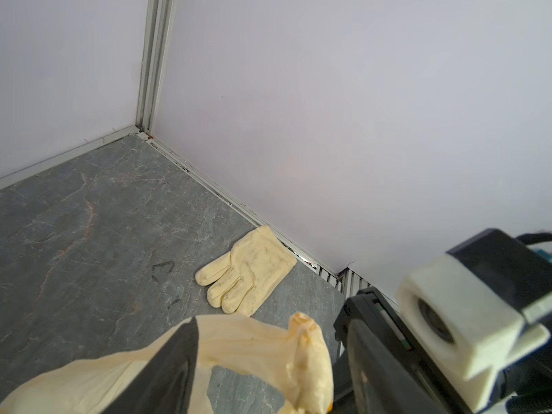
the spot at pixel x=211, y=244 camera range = 529 mm
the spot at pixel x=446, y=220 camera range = 550 mm
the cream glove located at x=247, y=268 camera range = 530 mm
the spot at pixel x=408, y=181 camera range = 530 mm
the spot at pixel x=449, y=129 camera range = 456 mm
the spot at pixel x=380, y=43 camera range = 420 mm
